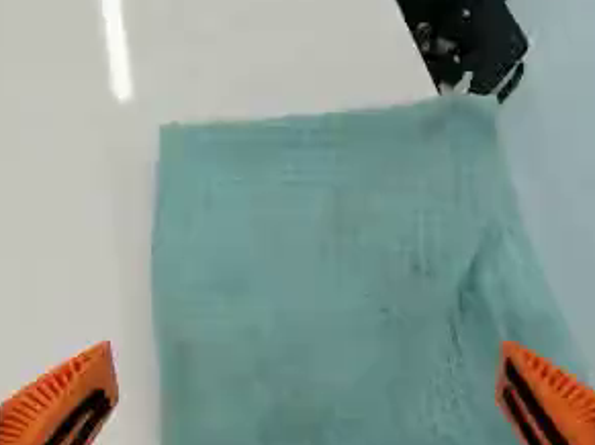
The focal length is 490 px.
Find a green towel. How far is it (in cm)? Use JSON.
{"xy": [348, 272], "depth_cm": 23.6}
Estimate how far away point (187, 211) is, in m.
0.246
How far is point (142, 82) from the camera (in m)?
0.295
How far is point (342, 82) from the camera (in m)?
0.293
